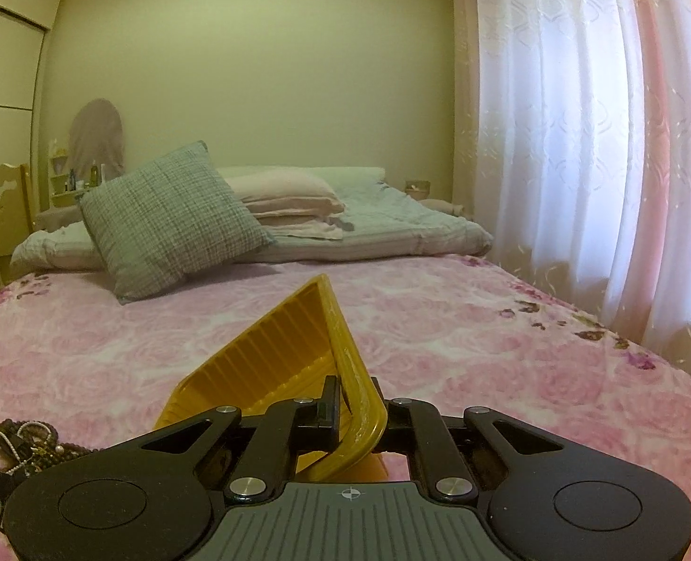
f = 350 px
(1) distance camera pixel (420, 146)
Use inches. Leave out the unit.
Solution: 87.4
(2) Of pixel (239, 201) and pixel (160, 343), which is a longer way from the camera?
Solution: pixel (239, 201)
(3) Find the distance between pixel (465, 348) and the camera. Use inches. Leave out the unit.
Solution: 20.2
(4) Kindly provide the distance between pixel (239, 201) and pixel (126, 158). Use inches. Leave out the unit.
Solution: 62.9
